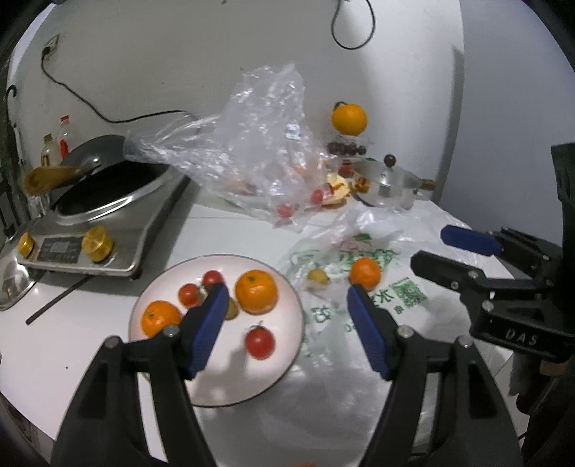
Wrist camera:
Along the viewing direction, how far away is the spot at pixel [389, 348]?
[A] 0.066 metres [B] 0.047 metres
A
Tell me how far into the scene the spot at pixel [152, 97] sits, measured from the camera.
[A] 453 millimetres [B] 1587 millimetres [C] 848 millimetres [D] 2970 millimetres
A
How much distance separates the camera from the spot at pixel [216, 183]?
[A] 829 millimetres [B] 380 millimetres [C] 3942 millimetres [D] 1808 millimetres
B
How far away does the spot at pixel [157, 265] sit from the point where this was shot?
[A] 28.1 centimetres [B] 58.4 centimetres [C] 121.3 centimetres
A
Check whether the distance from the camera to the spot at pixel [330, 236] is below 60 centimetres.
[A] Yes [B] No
A
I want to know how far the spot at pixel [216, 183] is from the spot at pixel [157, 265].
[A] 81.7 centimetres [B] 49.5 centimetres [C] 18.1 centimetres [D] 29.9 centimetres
C
